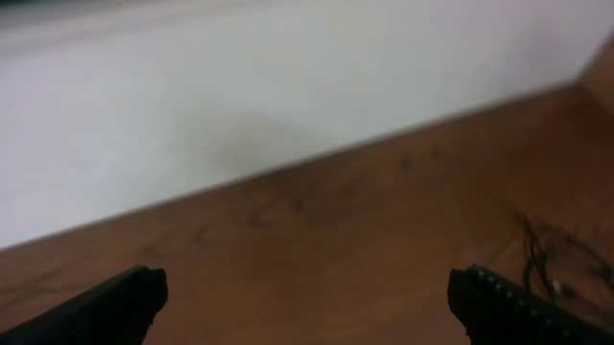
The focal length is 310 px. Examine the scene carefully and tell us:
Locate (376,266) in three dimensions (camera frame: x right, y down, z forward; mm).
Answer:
(120, 167, 554)

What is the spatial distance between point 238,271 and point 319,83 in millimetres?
358

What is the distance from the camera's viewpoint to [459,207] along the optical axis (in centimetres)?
61.5

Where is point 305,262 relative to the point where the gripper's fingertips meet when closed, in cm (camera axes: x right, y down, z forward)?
(-0.5, 12.7, 46.7)

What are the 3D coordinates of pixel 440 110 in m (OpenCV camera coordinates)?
(0.301, -0.142, 0.710)

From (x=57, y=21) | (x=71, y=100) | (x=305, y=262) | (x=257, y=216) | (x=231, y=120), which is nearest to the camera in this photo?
(x=57, y=21)

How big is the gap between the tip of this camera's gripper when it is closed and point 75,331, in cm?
5.7

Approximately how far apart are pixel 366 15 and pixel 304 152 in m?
0.30

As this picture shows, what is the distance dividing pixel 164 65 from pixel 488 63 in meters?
0.61

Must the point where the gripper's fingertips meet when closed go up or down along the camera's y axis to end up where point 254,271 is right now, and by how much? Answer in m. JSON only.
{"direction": "down", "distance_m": 0.142}

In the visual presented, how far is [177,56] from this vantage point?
41.0cm

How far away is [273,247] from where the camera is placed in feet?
1.90

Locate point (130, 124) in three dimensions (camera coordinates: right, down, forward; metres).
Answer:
(-0.269, -0.074, 0.467)

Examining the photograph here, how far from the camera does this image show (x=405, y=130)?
0.73 metres

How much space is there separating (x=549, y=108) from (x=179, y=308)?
36.55 inches

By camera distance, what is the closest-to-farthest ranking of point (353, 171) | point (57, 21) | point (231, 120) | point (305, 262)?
point (57, 21)
point (231, 120)
point (305, 262)
point (353, 171)

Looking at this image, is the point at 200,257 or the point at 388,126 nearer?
the point at 200,257

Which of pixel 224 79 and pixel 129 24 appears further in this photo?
pixel 224 79

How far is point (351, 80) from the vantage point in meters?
0.55

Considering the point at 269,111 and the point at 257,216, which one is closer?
the point at 269,111

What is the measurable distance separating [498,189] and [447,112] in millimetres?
207

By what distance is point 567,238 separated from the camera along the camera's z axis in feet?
1.88

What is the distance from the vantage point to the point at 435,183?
2.127 feet

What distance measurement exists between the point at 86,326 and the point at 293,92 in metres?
0.49

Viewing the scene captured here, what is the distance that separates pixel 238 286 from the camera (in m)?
0.54

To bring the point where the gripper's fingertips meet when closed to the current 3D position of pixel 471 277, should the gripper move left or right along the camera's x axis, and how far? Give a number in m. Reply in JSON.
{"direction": "right", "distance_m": 0.045}

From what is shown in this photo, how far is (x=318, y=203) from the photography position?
62.9 centimetres
